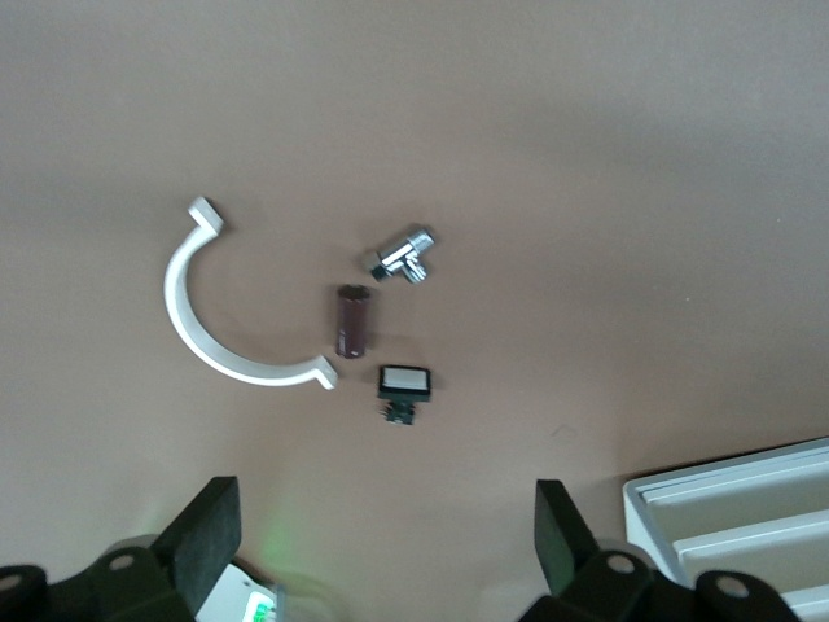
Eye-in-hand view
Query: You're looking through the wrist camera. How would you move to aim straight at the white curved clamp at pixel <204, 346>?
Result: 186 millimetres left and 9 millimetres up
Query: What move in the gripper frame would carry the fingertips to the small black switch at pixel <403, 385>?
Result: 4 millimetres left, 29 millimetres down and 303 millimetres forward
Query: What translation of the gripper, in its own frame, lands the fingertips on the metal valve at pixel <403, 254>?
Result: 3 millimetres left, 91 millimetres up and 260 millimetres forward
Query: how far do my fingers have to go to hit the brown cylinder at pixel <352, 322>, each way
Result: 47 millimetres left, 33 millimetres up and 278 millimetres forward
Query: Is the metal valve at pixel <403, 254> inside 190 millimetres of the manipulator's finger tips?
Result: no
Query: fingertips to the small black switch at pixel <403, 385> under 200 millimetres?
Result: no
